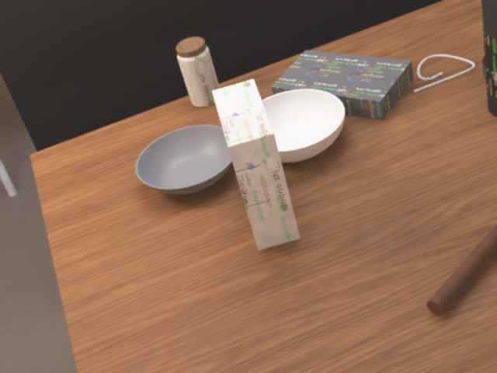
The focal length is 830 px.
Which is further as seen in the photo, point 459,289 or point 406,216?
point 406,216

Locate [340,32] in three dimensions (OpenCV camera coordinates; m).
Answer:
(0.226, -0.378, 2.032)

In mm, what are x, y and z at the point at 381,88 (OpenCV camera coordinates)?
(238, -175, 1480)

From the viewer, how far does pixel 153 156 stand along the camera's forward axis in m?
1.49

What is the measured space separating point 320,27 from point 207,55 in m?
0.51

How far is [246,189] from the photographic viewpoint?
1.21 metres

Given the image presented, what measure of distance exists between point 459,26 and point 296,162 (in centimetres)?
50.5

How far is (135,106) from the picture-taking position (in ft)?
6.43

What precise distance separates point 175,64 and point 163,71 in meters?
0.03

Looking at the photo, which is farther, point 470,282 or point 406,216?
point 406,216

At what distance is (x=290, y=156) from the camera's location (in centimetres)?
138.0

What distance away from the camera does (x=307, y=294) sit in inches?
46.50

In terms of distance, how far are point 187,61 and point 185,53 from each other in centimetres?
1.7

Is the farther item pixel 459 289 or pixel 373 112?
pixel 373 112

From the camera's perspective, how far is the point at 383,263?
1.20m

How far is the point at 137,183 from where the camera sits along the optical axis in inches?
58.68

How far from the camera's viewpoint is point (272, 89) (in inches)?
61.94

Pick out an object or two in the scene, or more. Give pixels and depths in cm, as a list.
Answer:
- box (350, 81): 152.1 cm
